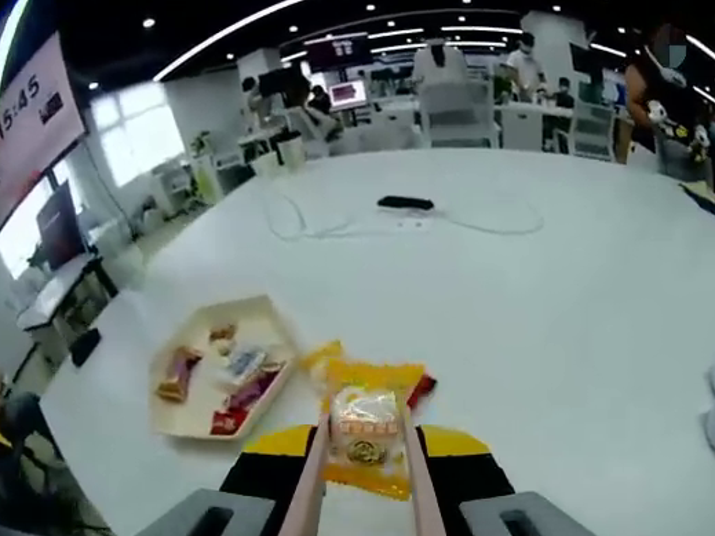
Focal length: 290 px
<question>Between the spot at (480, 142) and the spot at (463, 408), what's closest to the camera?</question>
<answer>the spot at (463, 408)</answer>
<question>Camera distance of the spot at (436, 254)? Roughly is fine.</question>
<answer>42 cm</answer>
<question>Depth-wise, which is further back, the spot at (185, 185) or the spot at (573, 499)?</question>
<answer>the spot at (185, 185)</answer>
<question>camera to the spot at (306, 343) distance pls
Roughly is fine.</question>
<answer>33 cm</answer>
<question>More than 8 cm between the camera and the spot at (491, 422)? Yes or no?</question>
<answer>yes</answer>
